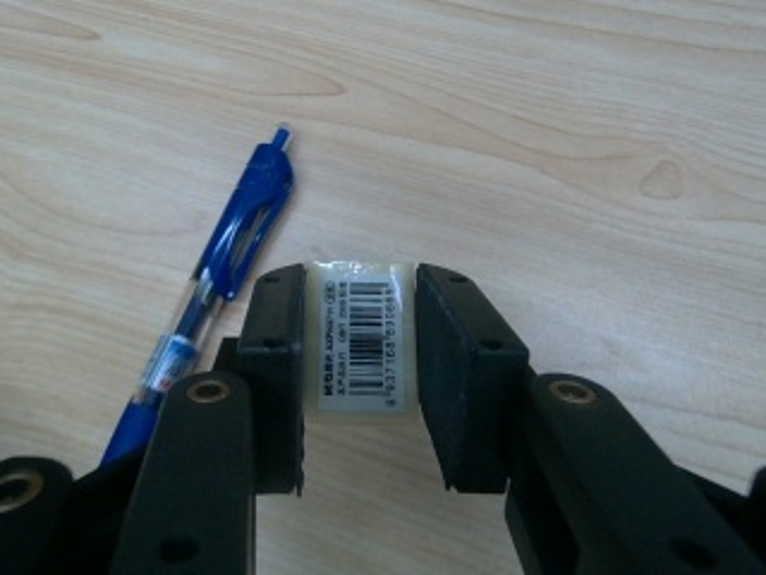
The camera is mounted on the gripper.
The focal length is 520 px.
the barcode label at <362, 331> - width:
0.6 inches
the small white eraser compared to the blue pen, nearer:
the small white eraser
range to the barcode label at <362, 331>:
4.2 inches
